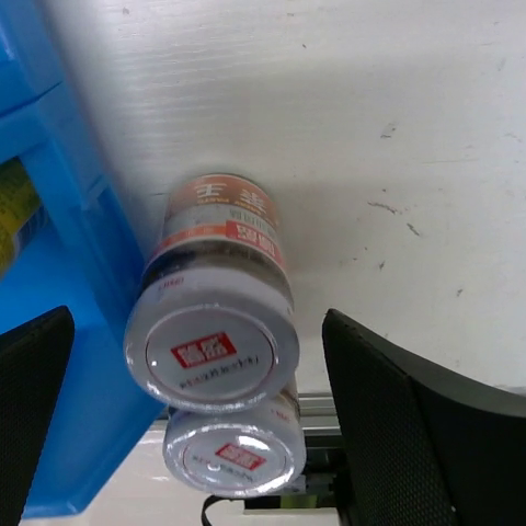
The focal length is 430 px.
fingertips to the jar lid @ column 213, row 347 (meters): 0.012
